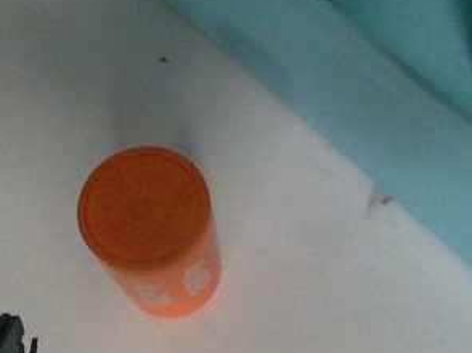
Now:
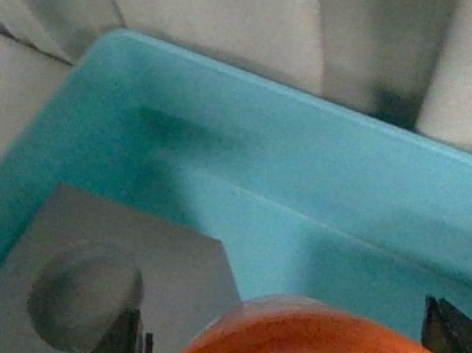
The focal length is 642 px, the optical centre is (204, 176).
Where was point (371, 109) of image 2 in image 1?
out of view
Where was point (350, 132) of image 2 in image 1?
out of view
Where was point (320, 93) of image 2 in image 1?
out of view
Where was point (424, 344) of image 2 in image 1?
on the gripper
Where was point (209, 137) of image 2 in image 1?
out of view
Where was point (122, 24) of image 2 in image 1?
out of view
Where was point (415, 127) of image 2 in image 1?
out of view
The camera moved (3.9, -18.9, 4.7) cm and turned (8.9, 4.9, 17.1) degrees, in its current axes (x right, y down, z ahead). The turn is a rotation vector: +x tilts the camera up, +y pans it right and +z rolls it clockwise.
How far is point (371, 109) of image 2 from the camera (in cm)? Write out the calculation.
In image 1: out of view, so can't triangulate
Depth by eye ≈ 28.8 cm
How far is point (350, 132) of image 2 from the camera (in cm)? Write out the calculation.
In image 1: out of view, so can't triangulate
Depth by eye ≈ 27.5 cm
